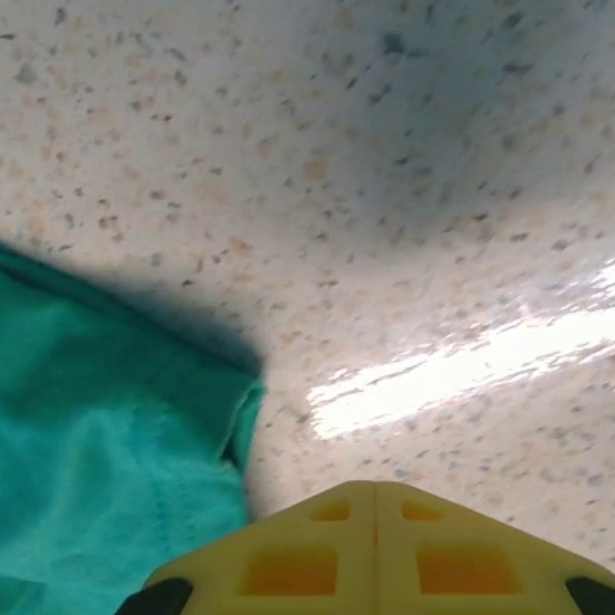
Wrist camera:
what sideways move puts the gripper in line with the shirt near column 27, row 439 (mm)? 79 millimeters left
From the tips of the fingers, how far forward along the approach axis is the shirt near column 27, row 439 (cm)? Roughly 3.9 centimeters
